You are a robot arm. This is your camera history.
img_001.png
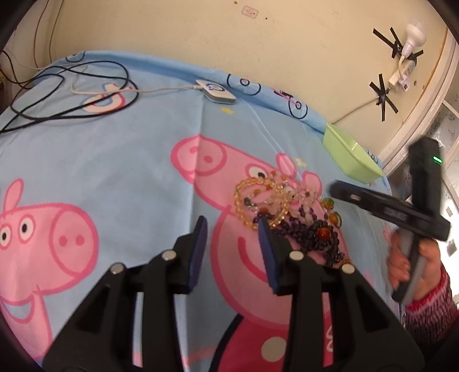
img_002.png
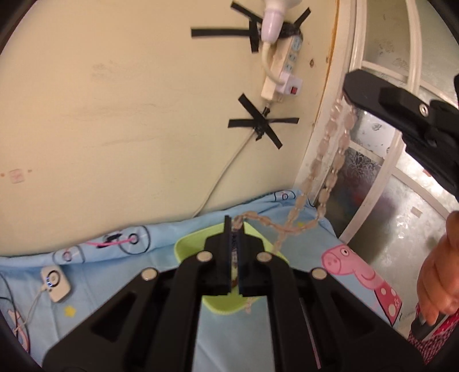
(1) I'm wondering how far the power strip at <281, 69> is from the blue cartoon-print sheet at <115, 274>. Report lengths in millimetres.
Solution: 496 millimeters
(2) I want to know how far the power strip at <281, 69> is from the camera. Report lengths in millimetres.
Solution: 269 millimeters
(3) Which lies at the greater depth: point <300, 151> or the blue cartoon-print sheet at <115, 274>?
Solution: point <300, 151>
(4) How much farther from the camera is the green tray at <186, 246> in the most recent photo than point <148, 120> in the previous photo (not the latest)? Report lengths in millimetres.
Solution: 125 millimeters
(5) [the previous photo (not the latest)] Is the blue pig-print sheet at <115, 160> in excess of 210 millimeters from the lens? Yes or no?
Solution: no
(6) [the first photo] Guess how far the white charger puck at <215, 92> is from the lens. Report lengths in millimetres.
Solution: 314 millimeters
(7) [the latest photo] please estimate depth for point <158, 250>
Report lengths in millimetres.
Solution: 326 millimeters
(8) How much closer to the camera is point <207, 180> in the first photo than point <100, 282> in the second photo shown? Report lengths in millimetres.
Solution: 52 millimeters
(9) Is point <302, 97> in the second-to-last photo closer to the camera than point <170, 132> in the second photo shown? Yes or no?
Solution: no
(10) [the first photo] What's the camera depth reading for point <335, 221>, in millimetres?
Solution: 202 millimeters
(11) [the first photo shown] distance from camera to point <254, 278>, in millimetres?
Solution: 122 millimeters
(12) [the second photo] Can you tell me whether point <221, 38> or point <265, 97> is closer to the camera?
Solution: point <221, 38>
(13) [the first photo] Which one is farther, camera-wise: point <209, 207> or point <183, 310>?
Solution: point <209, 207>
